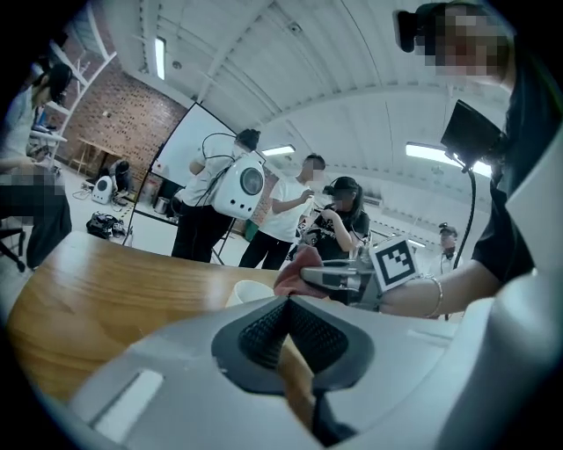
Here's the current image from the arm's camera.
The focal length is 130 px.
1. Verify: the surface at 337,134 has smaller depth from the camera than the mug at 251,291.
No
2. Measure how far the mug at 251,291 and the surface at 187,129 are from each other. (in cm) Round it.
Around 173 centimeters.
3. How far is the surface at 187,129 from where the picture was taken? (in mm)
It's roughly 1035 millimeters from the lens.
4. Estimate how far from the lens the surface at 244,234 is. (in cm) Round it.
It's about 439 centimeters away.
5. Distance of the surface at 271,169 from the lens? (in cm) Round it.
Close to 438 centimeters.
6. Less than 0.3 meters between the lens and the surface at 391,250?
Yes
